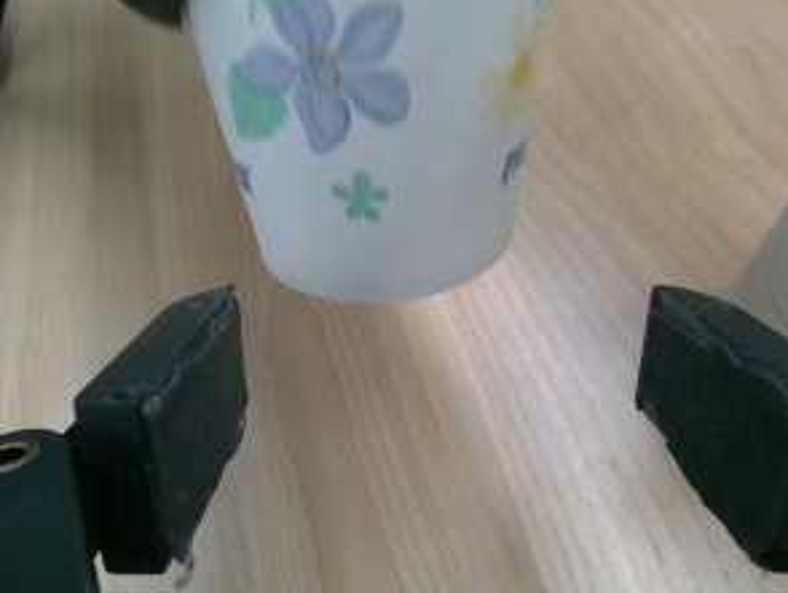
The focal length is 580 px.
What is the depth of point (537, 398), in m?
0.19
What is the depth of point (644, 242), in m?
0.21
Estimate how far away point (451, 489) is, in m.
0.17
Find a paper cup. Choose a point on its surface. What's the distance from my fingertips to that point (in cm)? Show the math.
Where the fingertips would meet: at (441, 326), depth ≈ 11.2 cm
Paper cup: at (371, 65), depth ≈ 8.1 cm
Forward = object depth − fingertip depth = 8.1 − 11.2 = -3.1 cm
Right of the fingertips ≈ -1.2 cm
Down from the fingertips ≈ -3.8 cm
Distance = √(forward² + right² + down²) = √((-3.1)² + (-1.2)² + (-3.8)²) = 5.0 cm
